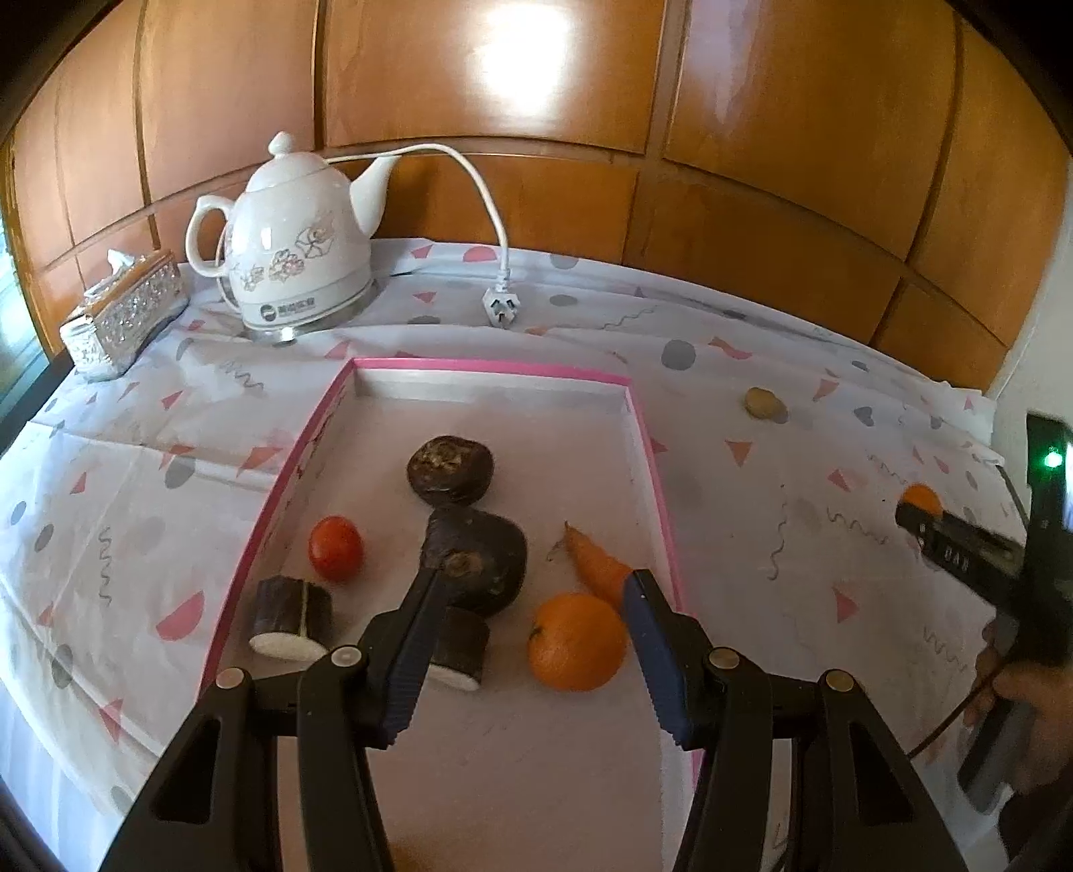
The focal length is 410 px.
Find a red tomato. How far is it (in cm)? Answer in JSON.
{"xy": [334, 547], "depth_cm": 16.0}
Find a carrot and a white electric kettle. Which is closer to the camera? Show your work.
Carrot: at (596, 565), depth ≈ 17.9 cm
White electric kettle: at (298, 267), depth ≈ 27.8 cm
Comparison: 17.9 < 27.8
Closer to the camera: carrot
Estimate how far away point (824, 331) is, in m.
0.41
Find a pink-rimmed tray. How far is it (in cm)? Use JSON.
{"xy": [493, 365], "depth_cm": 25.5}
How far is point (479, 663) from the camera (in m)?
0.14
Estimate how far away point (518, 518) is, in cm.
20.8
